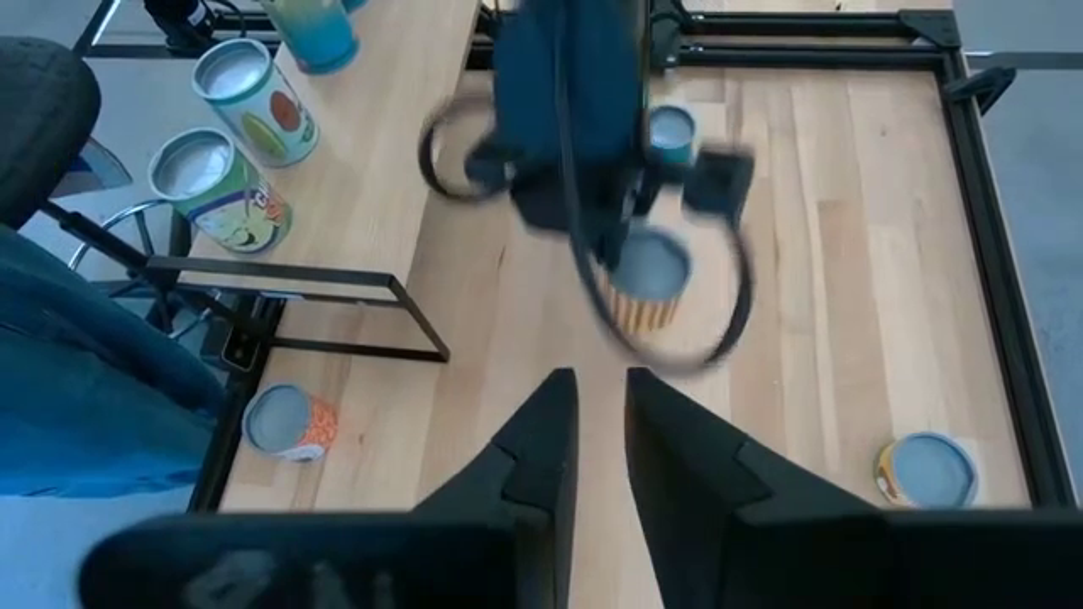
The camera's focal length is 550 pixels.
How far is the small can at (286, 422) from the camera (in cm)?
49.0
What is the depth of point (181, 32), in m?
0.724
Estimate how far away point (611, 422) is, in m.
0.515
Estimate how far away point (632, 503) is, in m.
0.484
